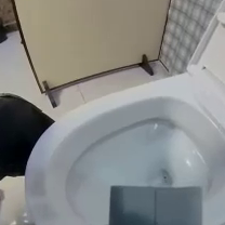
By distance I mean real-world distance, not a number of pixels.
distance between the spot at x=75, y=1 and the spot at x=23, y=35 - 11.3 inches.
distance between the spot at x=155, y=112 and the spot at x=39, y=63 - 29.2 inches.
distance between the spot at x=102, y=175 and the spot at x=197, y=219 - 15.0 inches.
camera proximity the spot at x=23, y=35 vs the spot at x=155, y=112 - The spot at x=155, y=112.
